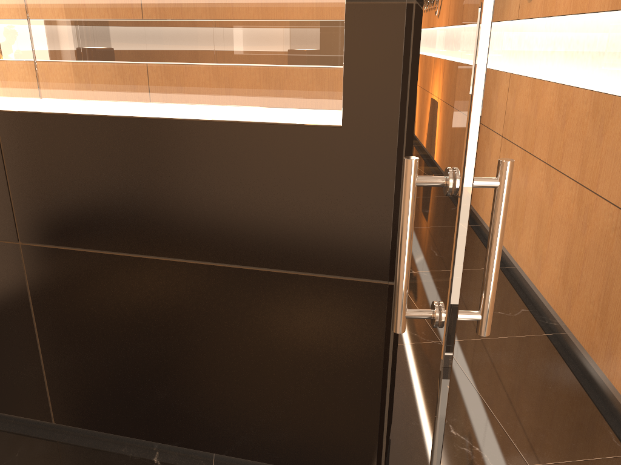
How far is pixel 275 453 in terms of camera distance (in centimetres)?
219

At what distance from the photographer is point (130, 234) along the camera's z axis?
1999 mm

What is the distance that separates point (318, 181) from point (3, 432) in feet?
6.31

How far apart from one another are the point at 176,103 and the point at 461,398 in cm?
198

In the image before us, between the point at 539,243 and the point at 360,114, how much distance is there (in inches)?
98.0

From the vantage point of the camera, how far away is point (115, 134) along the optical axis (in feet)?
6.15

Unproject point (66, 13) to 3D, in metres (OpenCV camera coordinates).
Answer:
(-0.80, -0.72, 1.77)

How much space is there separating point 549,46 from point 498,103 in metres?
1.09

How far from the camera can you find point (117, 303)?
6.96 ft

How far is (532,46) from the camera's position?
3.90 meters

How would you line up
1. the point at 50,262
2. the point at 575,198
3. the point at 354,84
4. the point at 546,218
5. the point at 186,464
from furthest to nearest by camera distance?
the point at 546,218 → the point at 575,198 → the point at 186,464 → the point at 50,262 → the point at 354,84

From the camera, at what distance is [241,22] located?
1651 mm

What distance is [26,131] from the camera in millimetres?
1955

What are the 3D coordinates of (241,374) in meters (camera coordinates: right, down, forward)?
(-0.27, 0.55, 2.10)

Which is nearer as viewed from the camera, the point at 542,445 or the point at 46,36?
the point at 46,36

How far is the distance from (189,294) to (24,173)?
768 millimetres

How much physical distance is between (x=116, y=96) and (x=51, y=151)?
13.9 inches

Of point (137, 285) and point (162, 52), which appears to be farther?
point (137, 285)

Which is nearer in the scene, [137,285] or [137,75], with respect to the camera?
[137,75]

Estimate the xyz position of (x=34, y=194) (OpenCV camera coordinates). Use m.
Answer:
(-1.05, -0.15, 2.04)

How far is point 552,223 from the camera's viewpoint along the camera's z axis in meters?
3.45

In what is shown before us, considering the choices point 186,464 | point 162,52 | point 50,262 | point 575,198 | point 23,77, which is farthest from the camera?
point 575,198

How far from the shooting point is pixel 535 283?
3.72 metres
